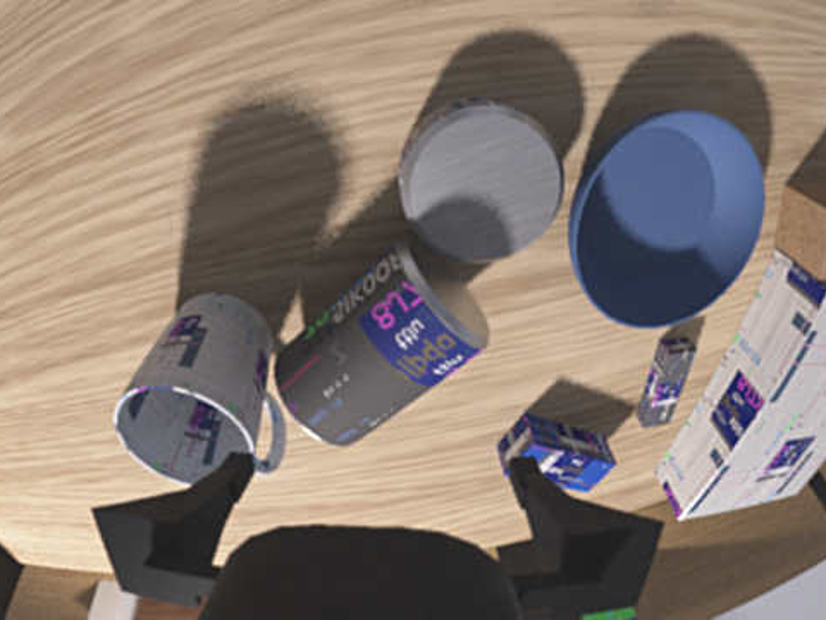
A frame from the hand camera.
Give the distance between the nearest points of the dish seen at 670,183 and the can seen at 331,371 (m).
about 0.057 m

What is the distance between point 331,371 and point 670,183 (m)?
about 0.235 m

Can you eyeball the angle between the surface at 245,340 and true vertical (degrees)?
about 4°

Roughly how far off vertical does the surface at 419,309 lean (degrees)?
about 59°

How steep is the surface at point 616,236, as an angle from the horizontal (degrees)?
about 0°

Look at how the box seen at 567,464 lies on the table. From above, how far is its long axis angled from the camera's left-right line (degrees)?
about 26°

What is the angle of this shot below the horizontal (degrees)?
about 57°

